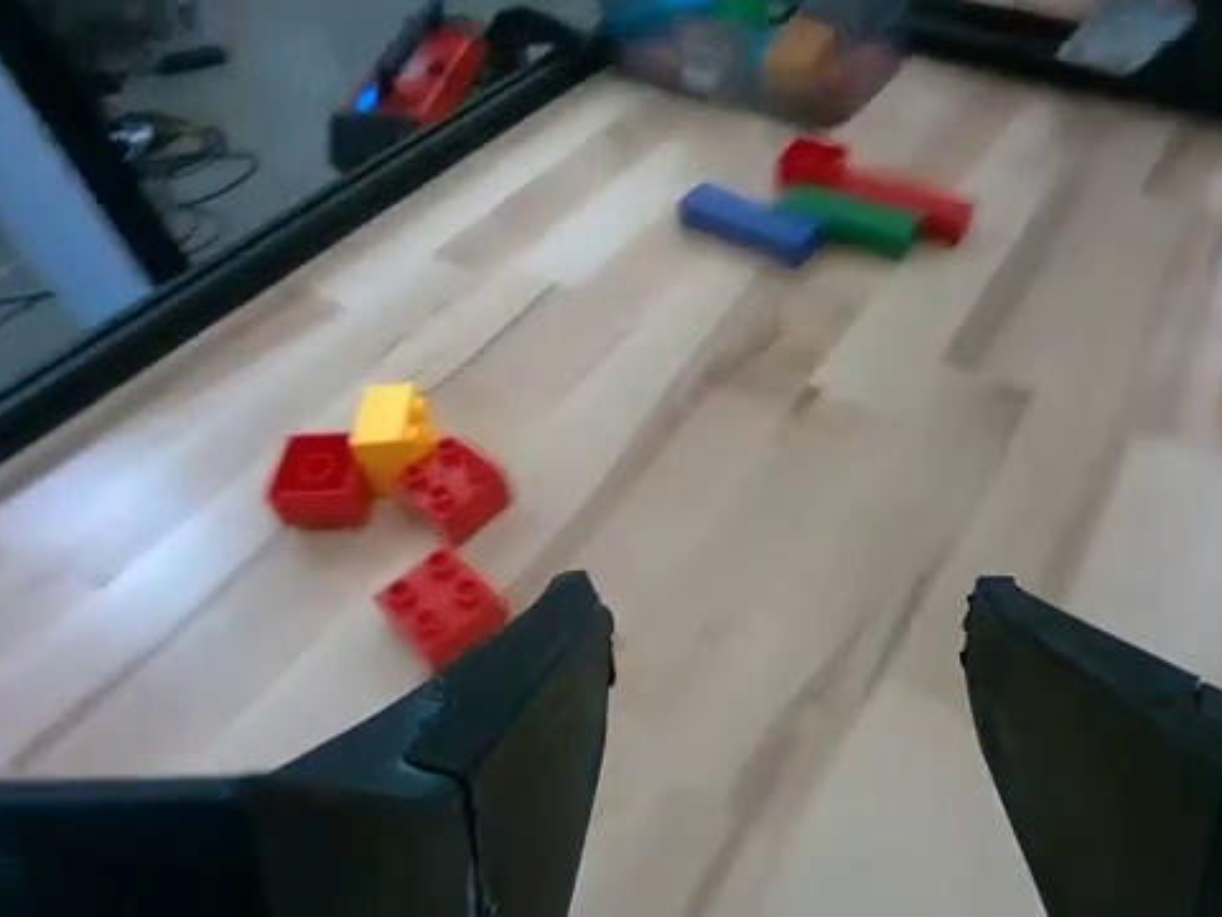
Is the small yellow block at <393, 434>'s width under 7.9 cm? -> yes
how far apart the small yellow block at <393, 434> and the small red four-stud block at <444, 610>
Measure in cm. Just the number. -> 7.6
